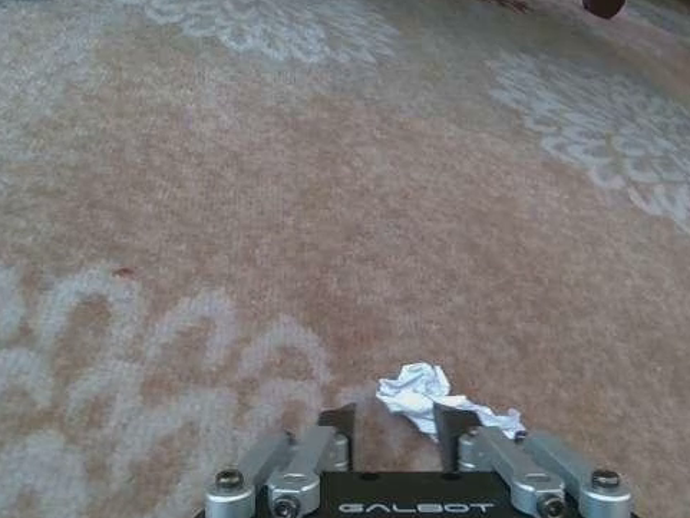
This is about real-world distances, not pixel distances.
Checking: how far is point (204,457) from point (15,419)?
0.064 metres

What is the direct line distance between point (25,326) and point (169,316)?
0.054 metres

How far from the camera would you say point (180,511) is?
0.181 metres

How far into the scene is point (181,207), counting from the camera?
0.298 metres

